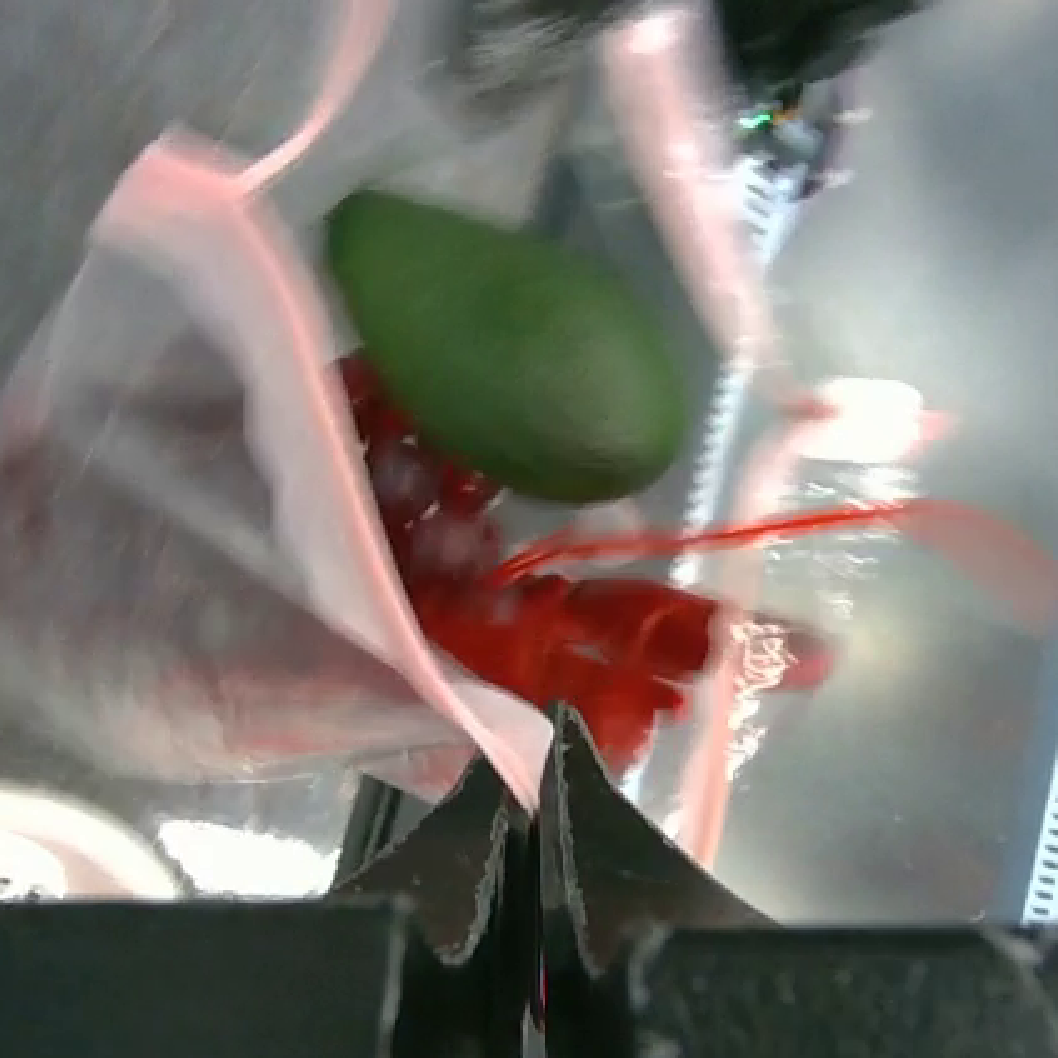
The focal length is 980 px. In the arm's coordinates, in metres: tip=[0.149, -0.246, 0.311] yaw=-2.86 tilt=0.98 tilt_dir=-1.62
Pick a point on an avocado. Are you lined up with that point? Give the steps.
Avocado: pixel (591, 393)
Where the gripper would land if lowered vertically: (236, 661)
Error right in the image: about 0.047 m
Error up in the image: about 0.071 m
Image right, in the arm's axes = (cos(yaw), sin(yaw)) = (cos(-2.86), sin(-2.86)) = (-0.961, -0.278)
Image up, in the arm's axes = (-sin(yaw), cos(yaw)) = (0.278, -0.961)
Move = error right * image right + error up * image up = 0.047 * (-0.961, -0.278) + 0.071 * (0.278, -0.961) = (-0.025, -0.081) m
Target = tip + move = (0.149, -0.246) + (-0.025, -0.081) = (0.124, -0.327) m
Length of the move = sqrt((-0.025)^2 + (-0.081)^2) = 0.085 m
Lined up (within 0.02 m)? 0.085 >= 0.02, so no
